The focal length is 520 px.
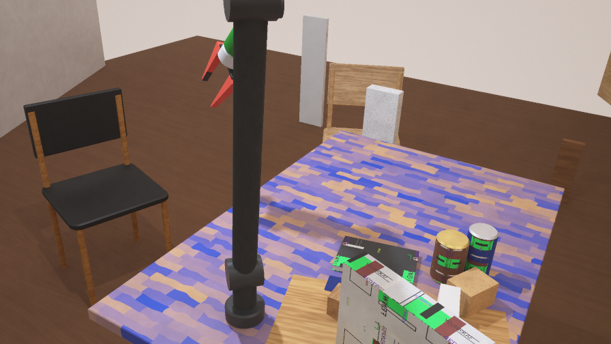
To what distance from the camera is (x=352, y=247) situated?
1293 mm

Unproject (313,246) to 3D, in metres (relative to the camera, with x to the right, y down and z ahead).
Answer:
(0.020, 0.186, 1.318)

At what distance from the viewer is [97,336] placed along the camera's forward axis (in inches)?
86.72

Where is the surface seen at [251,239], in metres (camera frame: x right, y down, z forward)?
(-0.099, 0.123, 0.955)

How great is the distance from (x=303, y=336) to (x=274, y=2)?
657mm

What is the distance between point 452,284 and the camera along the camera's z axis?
1.12 meters

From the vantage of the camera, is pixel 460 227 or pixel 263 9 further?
pixel 460 227

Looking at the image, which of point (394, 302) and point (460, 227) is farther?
point (460, 227)

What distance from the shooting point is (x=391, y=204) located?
1.51 metres

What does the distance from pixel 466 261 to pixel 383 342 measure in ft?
1.31

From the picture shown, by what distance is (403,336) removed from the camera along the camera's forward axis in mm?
860

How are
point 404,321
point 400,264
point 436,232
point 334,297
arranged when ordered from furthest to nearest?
point 436,232 > point 400,264 > point 334,297 > point 404,321

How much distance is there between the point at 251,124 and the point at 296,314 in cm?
47.9

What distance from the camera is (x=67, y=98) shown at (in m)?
2.30

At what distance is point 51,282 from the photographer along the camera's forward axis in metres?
2.50

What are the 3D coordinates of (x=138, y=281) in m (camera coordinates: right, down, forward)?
(-0.374, 0.245, 1.172)

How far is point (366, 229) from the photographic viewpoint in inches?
54.85

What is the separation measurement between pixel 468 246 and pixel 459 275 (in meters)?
0.07

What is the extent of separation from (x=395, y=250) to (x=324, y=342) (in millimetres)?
348

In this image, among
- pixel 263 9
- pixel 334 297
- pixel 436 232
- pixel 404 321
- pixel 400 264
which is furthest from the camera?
pixel 436 232

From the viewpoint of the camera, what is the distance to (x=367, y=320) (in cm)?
92.6

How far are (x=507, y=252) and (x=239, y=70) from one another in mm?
904
